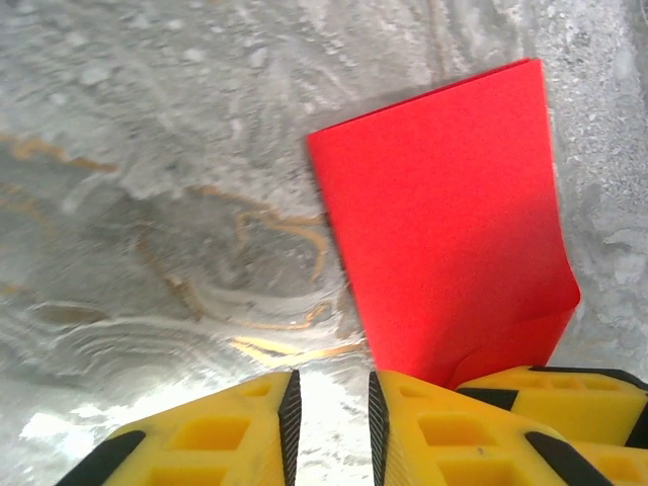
Operator: Is it the paper at pixel 446,223 or the spot at pixel 568,165 that's closer to the camera? Answer in JSON.
Robot: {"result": "paper at pixel 446,223"}
Operator: In terms of distance to the camera, which is greater: the spot at pixel 605,323 or the spot at pixel 57,461? Answer in JSON.
Robot: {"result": "spot at pixel 605,323"}
Operator: Which one is less deep in the scene, the spot at pixel 552,262 or the spot at pixel 432,427? Answer in JSON.
Robot: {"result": "spot at pixel 432,427"}
Operator: How much is the distance from the spot at pixel 552,262 to the paper at pixel 446,223 in centimeters? Answer in JSON.
Robot: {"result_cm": 5.9}
Operator: Is it more than 6 centimeters from the camera to the spot at pixel 130,317? Answer in JSON.
Robot: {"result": true}
Operator: depth from camera for the spot at pixel 115,408
In centimeters, please. Answer in JSON.
Robot: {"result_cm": 10.2}
